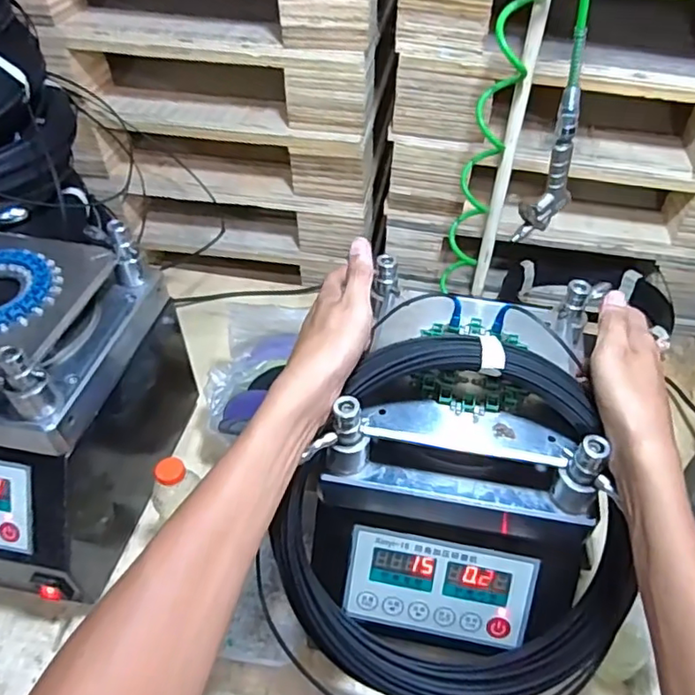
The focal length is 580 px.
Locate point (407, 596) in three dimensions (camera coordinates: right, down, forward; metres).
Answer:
(0.051, 0.209, 0.484)

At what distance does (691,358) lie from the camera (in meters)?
0.85

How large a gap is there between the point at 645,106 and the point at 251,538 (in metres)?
0.93

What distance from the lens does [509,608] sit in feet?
1.54

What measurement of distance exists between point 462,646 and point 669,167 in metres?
0.73

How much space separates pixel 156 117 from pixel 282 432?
0.80 m

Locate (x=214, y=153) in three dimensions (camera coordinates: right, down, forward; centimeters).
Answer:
(-23.6, -34.7, 106.4)

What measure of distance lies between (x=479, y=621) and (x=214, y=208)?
3.111 ft

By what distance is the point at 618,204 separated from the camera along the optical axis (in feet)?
3.48

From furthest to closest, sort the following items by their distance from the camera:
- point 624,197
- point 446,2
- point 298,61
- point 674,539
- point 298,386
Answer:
point 624,197 → point 298,61 → point 446,2 → point 298,386 → point 674,539

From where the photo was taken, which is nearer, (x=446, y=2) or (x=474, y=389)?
(x=474, y=389)

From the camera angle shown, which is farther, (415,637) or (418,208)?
(418,208)

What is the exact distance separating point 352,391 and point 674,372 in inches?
24.66

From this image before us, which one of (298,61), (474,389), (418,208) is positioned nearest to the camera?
(474,389)

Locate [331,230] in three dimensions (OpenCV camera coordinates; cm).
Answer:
(-2.7, -20.9, 104.6)

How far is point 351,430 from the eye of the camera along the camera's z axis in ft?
1.41

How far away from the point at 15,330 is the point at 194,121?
585mm

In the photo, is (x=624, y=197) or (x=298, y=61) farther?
(x=624, y=197)

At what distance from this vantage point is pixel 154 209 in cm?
116.9

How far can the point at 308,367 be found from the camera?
1.316 feet

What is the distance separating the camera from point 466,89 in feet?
2.66

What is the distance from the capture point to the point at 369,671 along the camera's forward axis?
1.454 ft

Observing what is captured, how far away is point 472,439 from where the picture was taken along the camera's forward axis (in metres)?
0.44
